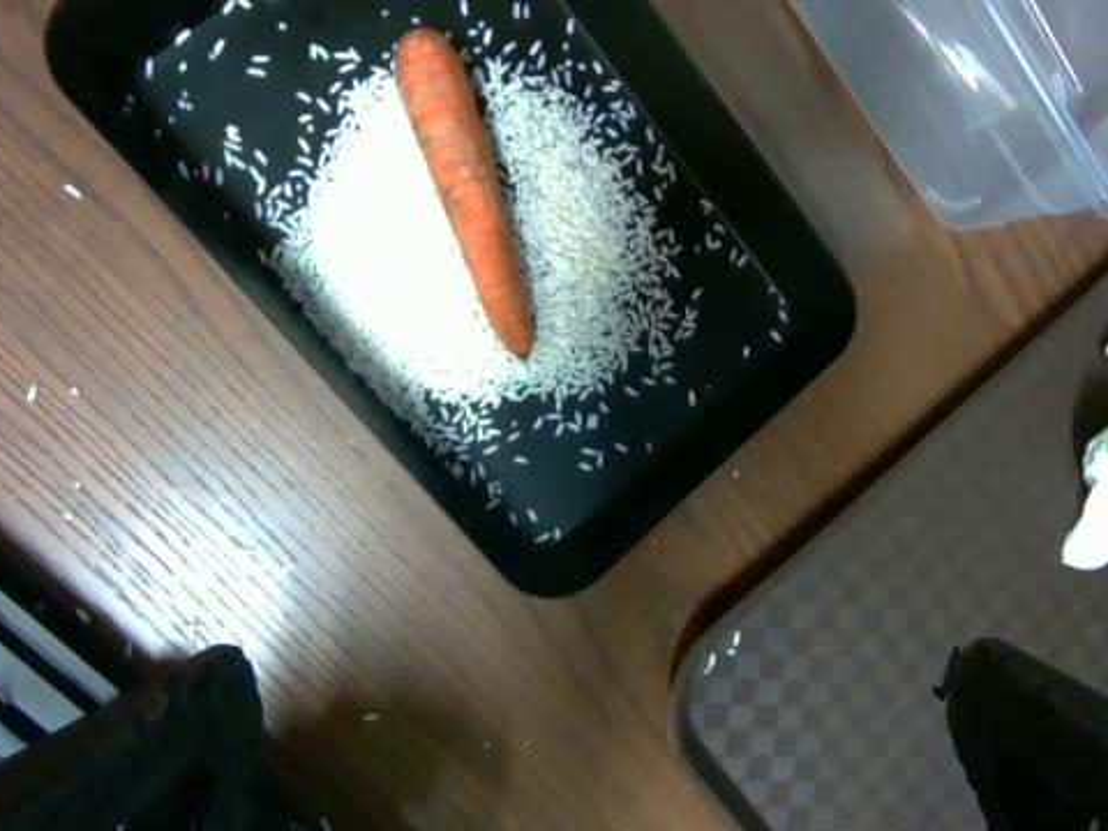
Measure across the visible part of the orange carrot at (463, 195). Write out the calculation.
Actual span ≈ 2.3 cm
Opposite edges: (443, 203), (500, 182)
Span in pixels = √((500 − 443)² + (203 − 182)²) = 61 px
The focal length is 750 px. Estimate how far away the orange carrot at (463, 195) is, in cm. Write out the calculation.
Distance from the camera = focal length × actual span ÷ span in pixels = 750 × 2.3 ÷ 61 = 28.3 cm
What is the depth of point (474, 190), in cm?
28.9
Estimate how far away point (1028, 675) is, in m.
0.081
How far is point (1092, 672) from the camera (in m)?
0.402
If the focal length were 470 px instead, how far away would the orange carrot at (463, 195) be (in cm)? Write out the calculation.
Distance from the camera = focal length × actual span ÷ span in pixels = 470 × 2.3 ÷ 61 = 17.7 cm
